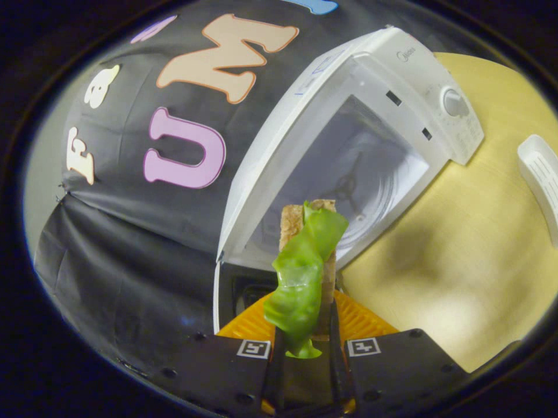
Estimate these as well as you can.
Query: Work out how far pixel (239, 276) is from the camera's viewpoint. No need to be exact.
Result: It's about 245 mm away.
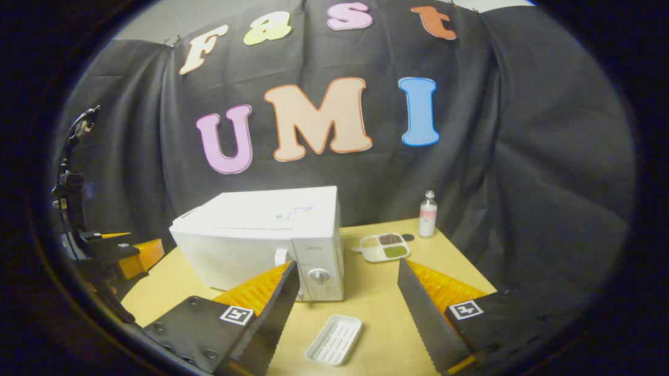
Query: Work out how far pixel (397, 155) is from the camera's viewpoint. No need to be exact.
Result: It's about 696 mm away.
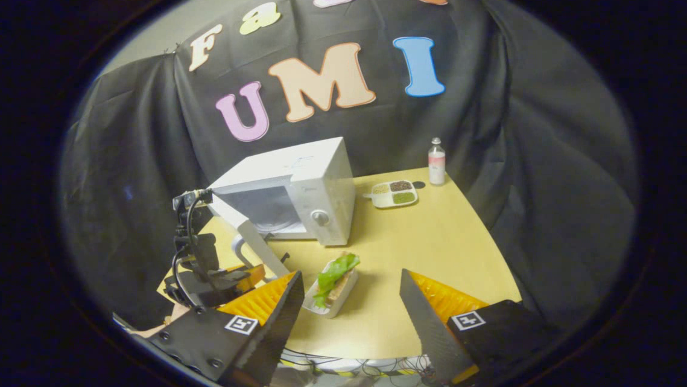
Query: Work out how far pixel (232, 113) is from the camera's viewpoint. No need to be exact.
Result: It's about 742 mm away.
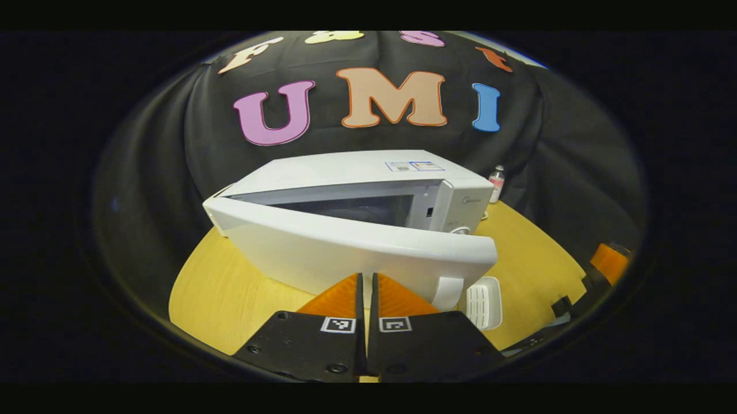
Query: Work out how far pixel (511, 183) is from the camera's viewpoint. No need to be exact.
Result: It's about 666 mm away.
